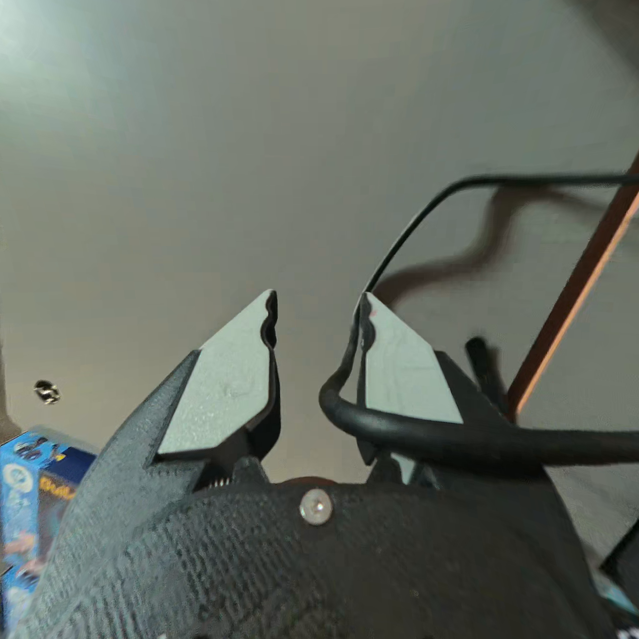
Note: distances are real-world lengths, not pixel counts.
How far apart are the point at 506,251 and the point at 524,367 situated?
11.5 cm

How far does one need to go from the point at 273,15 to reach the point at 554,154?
0.249 metres

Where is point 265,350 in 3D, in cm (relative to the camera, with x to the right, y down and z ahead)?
(-1.9, 1.1, 9.3)

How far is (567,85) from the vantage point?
20.1 centimetres

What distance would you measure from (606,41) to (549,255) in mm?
149

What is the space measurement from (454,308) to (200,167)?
272mm

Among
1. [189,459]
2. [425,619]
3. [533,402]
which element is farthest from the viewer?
[533,402]

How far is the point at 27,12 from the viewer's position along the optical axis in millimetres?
236

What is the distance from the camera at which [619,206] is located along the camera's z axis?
0.705ft

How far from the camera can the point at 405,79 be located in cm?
21.3

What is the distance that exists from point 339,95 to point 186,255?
0.201 meters

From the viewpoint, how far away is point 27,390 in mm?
352

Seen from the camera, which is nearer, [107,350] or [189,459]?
[189,459]

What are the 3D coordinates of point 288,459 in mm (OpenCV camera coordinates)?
(-38, 169, 324)

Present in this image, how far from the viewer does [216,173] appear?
25.0 centimetres

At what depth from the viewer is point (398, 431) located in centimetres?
6.7

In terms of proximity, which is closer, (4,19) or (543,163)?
(543,163)

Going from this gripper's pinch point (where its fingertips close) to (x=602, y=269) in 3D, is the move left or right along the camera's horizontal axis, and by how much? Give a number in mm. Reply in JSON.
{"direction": "right", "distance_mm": 240}

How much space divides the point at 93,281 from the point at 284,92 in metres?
0.276

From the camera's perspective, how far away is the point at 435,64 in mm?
208

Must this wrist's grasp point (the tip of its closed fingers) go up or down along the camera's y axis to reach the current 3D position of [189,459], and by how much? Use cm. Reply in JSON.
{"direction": "down", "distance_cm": 4.7}

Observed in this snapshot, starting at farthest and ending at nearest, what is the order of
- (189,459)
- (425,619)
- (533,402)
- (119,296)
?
(119,296), (533,402), (189,459), (425,619)

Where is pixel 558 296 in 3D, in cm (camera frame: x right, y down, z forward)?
(21.2, -2.0, 23.8)

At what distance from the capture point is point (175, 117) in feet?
0.796

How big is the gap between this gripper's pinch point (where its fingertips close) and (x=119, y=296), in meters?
0.264

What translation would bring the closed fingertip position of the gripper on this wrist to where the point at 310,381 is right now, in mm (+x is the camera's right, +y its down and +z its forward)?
(-10, 83, 140)

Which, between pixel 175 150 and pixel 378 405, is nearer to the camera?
pixel 378 405
